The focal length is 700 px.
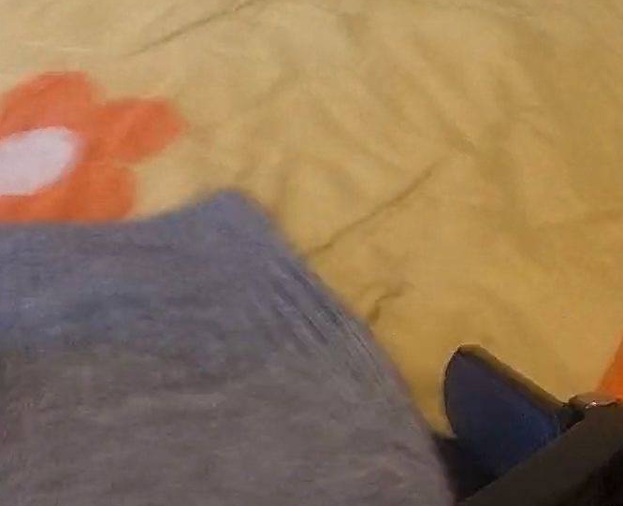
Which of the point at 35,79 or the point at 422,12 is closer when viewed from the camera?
the point at 35,79

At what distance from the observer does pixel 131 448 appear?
0.427 feet

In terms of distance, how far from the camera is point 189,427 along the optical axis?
134 millimetres

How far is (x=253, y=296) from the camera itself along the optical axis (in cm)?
15.7

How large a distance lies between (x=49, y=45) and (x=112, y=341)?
160 millimetres

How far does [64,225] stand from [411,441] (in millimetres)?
104

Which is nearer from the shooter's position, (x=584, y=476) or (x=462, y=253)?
(x=584, y=476)

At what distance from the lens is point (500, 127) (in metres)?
0.213

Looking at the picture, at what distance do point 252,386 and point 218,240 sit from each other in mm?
43

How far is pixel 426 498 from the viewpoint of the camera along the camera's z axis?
0.118 metres

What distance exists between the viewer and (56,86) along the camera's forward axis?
0.763ft

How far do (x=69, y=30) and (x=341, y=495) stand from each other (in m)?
0.221

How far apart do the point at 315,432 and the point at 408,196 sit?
0.081 metres

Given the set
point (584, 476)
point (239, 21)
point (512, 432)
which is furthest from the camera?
point (239, 21)

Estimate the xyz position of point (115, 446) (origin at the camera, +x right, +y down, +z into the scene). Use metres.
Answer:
(-0.038, 0.039, 0.130)

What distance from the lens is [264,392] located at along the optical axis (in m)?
0.139

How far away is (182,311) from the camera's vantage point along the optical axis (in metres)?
0.154

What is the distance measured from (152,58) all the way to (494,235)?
0.142m

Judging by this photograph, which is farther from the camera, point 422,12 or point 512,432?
point 422,12

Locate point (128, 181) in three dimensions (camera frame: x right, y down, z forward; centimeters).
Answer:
(-5.2, -2.0, 19.5)

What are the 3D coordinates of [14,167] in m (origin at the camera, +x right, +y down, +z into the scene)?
(-0.091, -0.026, 0.200)

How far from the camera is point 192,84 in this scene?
0.233 meters

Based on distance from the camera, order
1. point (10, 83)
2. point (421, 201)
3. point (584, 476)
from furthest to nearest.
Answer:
1. point (10, 83)
2. point (421, 201)
3. point (584, 476)
